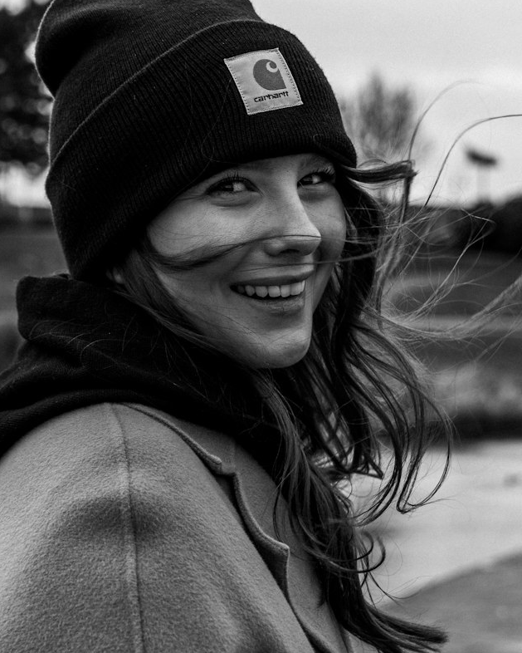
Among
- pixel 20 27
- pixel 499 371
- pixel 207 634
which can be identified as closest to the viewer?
pixel 207 634

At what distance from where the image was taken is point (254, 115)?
1.62 meters

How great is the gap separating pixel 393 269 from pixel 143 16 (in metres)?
0.65

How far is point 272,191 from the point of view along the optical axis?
1.65 meters

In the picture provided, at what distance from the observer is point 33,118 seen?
37430mm

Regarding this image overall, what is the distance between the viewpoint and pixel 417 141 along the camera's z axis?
2.24m

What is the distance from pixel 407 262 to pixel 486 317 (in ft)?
0.53

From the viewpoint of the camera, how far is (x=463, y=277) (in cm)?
267

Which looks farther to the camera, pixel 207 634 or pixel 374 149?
pixel 374 149

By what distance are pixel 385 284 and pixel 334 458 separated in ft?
1.03

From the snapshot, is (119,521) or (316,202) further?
(316,202)

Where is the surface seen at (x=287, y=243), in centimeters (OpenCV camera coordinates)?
(3, -10, 165)

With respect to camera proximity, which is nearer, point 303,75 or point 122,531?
point 122,531

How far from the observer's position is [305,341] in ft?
5.61

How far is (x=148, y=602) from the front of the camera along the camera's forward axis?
4.16 feet

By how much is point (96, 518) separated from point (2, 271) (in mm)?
29978

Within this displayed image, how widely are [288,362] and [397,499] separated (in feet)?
1.41

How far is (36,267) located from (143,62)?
3004 centimetres

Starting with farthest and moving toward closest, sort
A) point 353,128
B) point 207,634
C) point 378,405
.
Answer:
point 353,128 → point 378,405 → point 207,634

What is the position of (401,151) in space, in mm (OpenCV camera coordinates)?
(247, -308, 2311)

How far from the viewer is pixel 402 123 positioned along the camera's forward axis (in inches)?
222

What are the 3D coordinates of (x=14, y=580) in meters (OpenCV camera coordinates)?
(-0.25, 0.25, 1.29)

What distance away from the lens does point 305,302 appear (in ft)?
5.70
